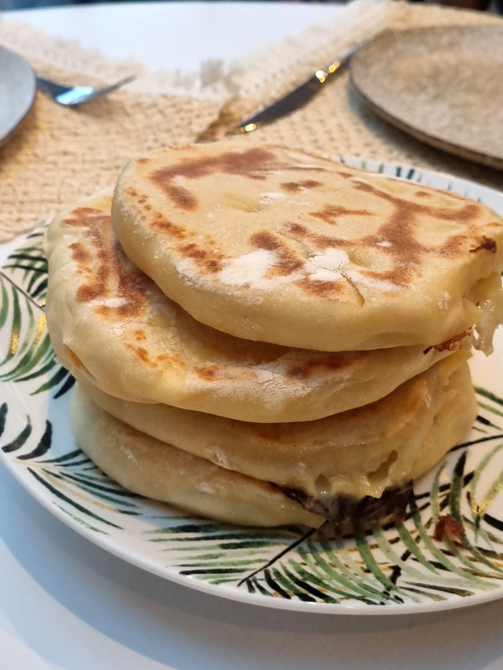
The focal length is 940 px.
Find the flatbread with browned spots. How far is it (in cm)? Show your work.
Pixel: (190, 350)
Edges: (49, 289), (374, 400)
Size in pixels = √((374 − 49)² + (400 − 289)²) = 343 px
Actual size ≈ 11.8 cm
Depth = focal length × actual size ÷ size in pixels = 940 × 11.8 ÷ 343 = 32.3 cm
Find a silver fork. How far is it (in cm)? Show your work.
Pixel: (76, 91)
Edges: (39, 88), (133, 78)
Size in pixels = √((133 − 39)² + (88 − 78)²) = 95 px
Actual size ≈ 5.5 cm
Depth = focal length × actual size ÷ size in pixels = 940 × 5.5 ÷ 95 = 54.4 cm
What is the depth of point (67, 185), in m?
0.47
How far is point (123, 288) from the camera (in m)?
0.34
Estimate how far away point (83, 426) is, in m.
0.34
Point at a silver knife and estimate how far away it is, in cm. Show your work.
Pixel: (296, 95)
Edges: (229, 134), (361, 45)
Size in pixels = √((361 − 229)² + (134 − 45)²) = 159 px
Actual size ≈ 9.4 cm
Depth = focal length × actual size ÷ size in pixels = 940 × 9.4 ÷ 159 = 55.6 cm
